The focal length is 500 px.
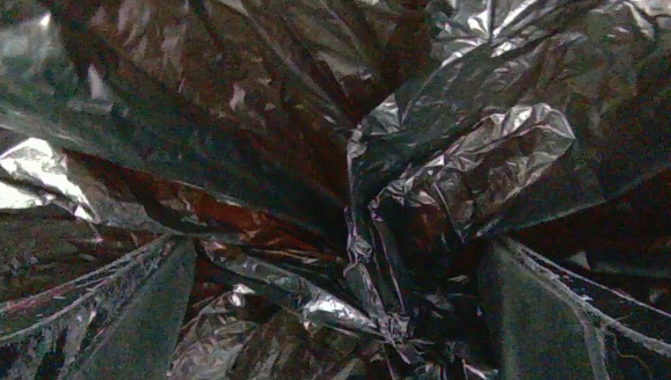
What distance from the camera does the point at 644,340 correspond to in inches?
2.74

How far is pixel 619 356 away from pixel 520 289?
1.52 inches

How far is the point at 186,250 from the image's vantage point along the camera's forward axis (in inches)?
5.52

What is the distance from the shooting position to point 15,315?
0.08 m

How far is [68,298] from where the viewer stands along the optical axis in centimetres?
9.1

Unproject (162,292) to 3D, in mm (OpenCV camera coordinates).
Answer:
(-42, 25, 123)

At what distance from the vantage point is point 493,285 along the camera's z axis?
132 mm

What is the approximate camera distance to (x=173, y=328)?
0.13 metres

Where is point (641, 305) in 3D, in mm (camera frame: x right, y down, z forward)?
(54, 21, 88)

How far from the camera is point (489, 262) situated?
0.439 feet

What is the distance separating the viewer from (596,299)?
91mm

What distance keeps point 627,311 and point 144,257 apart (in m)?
0.10

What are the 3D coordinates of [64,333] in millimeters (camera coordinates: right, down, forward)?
(-43, 23, 81)

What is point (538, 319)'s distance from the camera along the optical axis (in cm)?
10.2

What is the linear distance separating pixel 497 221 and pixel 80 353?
9.9 centimetres
